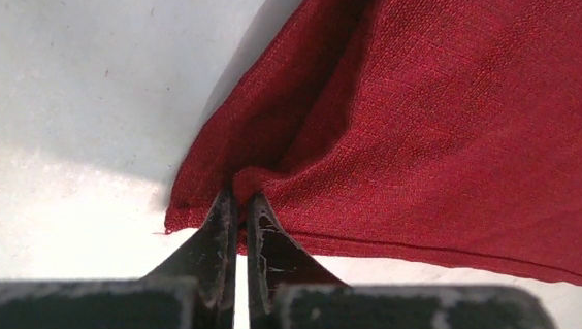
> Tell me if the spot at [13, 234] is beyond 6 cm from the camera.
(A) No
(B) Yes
B
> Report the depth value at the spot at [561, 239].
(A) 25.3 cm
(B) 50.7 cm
A
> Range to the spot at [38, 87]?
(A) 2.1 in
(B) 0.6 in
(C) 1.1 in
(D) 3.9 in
D
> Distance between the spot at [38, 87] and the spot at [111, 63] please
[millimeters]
18 mm.
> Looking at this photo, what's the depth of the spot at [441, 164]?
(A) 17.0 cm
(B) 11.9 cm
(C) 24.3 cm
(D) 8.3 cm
A
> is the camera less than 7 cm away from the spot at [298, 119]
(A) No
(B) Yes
A
